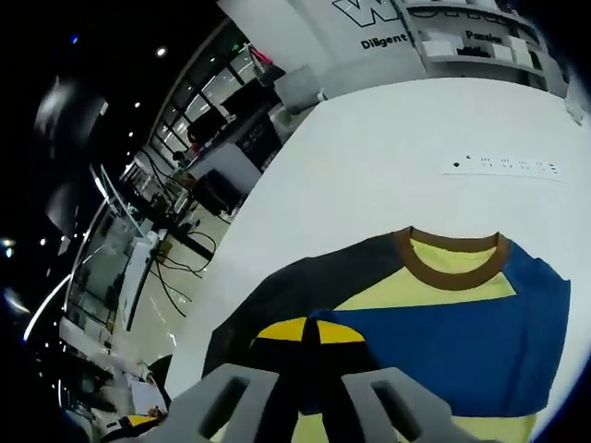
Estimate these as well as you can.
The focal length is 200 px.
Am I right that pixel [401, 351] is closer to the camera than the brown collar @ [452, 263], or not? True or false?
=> true
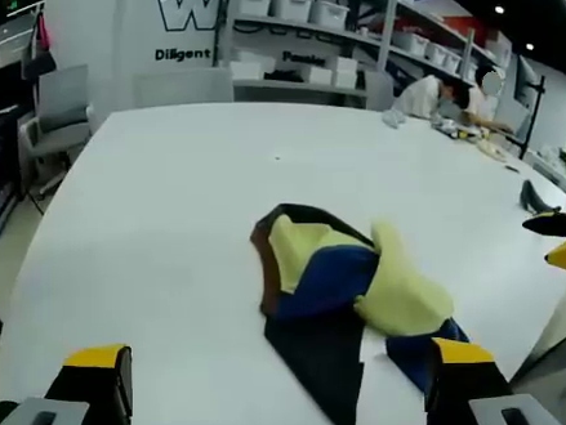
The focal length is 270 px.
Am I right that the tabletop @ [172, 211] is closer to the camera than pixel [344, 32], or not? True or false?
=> true
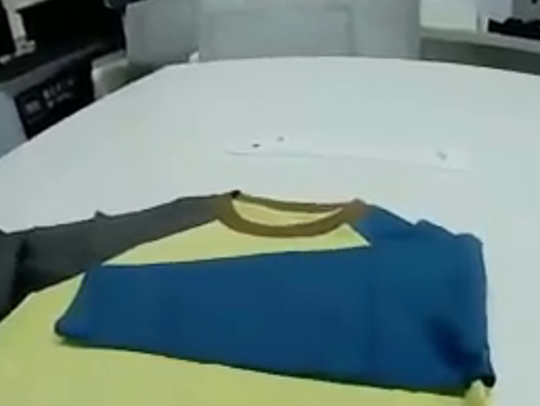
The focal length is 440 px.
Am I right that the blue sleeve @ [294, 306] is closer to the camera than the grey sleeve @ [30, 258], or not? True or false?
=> true
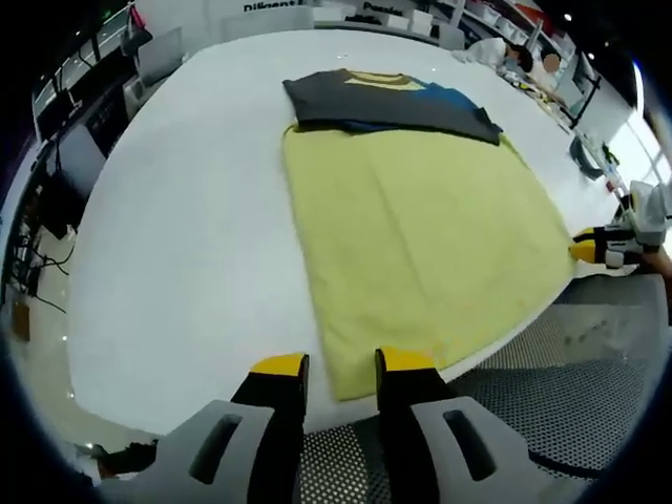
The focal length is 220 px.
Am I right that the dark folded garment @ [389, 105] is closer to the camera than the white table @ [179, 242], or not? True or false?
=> false
